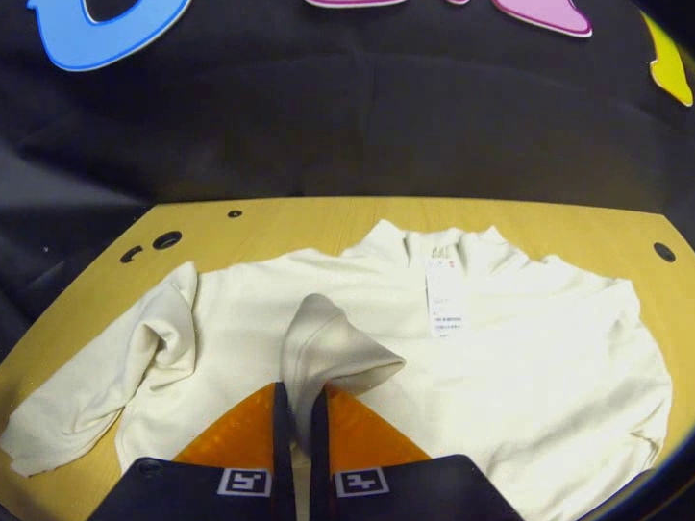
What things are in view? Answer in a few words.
Cream garment, tag, wooden table, gripper, black backdrop, colourful shapes
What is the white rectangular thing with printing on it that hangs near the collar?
A paper tag
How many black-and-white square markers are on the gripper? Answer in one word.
Two
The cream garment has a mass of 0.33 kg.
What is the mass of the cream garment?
The cream garment has a mass of 0.33 kg.
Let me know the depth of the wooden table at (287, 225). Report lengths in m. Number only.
0.461
